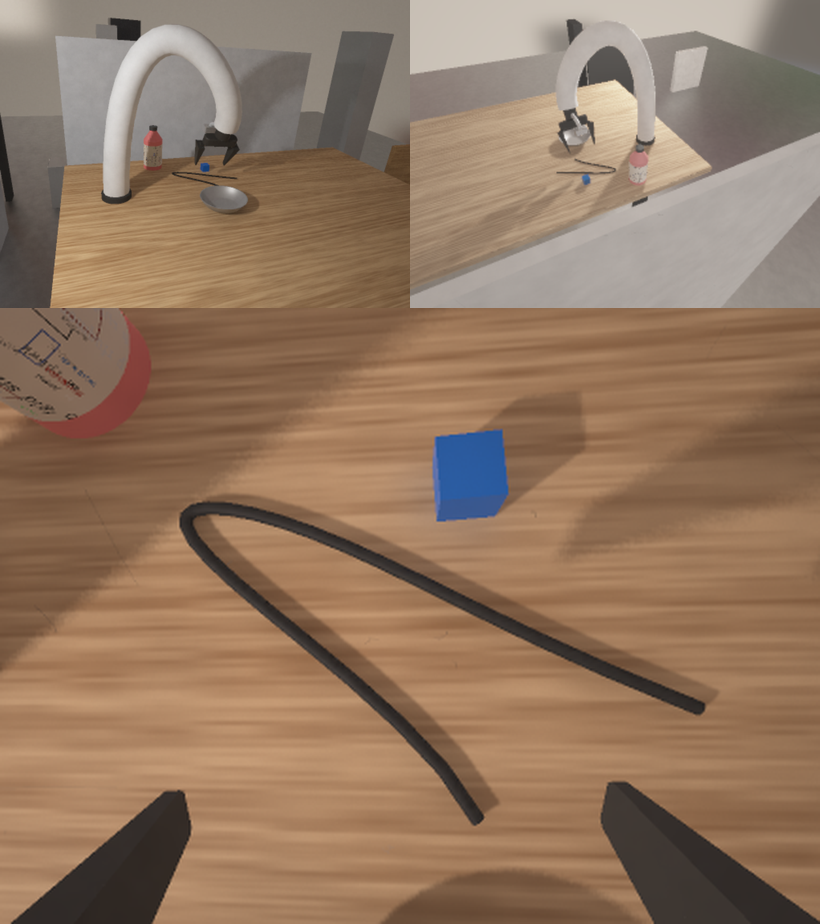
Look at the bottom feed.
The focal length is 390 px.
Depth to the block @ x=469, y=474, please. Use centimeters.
15.6cm

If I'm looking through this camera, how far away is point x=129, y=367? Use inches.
6.9in

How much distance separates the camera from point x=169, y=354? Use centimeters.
19.0cm

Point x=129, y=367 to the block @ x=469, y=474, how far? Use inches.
6.6in

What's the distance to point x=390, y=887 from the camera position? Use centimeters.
16.8cm

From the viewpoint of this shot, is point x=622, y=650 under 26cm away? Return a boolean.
true

